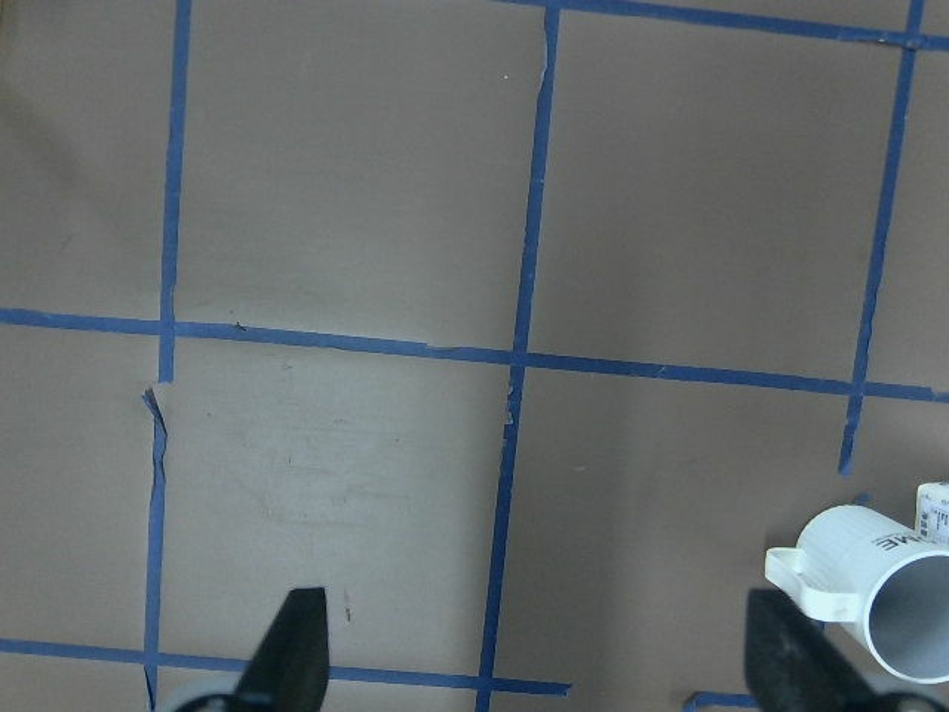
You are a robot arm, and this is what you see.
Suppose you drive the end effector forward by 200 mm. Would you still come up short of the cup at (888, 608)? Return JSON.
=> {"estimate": true}
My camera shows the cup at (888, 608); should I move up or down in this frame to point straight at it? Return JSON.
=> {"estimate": "down"}
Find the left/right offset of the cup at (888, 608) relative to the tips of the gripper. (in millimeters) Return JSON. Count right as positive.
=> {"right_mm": 265}
